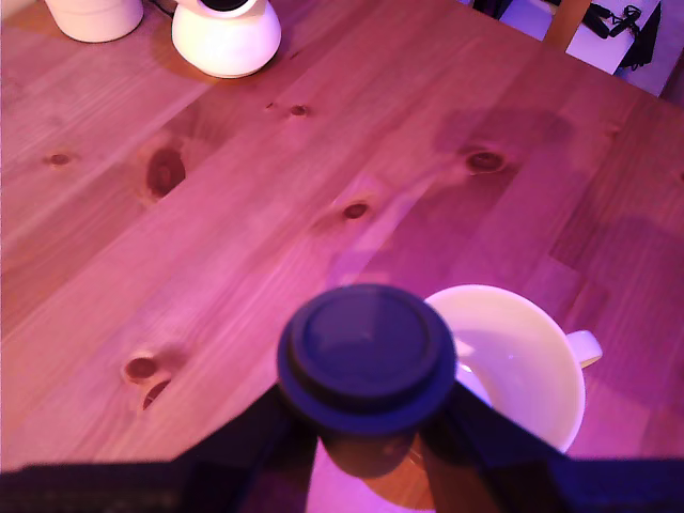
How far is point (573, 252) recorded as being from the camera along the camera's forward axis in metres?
0.322

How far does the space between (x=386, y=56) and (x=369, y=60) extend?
0.015 m

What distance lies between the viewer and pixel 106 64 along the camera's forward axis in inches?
14.99

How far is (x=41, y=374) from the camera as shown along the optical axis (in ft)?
0.871

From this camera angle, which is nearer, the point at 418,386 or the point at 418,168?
the point at 418,386

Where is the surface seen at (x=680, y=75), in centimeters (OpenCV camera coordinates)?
(30.7, -16.5, 43.9)

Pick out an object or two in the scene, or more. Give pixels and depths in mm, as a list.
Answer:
- cup [523,363]: 231 mm
- dark round coffee capsule [368,352]: 83 mm
- handle [583,345]: 225 mm

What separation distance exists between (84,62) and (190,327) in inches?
9.60

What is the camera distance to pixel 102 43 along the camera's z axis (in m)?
0.391

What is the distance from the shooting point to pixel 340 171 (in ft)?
1.127

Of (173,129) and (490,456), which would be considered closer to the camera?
(490,456)

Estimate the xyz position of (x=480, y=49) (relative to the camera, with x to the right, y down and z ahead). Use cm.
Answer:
(11.8, -17.6, 41.4)

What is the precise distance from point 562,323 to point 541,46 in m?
0.258

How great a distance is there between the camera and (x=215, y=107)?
1.199 feet

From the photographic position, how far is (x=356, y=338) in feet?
0.279

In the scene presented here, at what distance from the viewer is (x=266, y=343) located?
0.281 metres

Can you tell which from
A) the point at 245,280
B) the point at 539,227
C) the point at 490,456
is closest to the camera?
the point at 490,456

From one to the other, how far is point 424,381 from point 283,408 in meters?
0.033
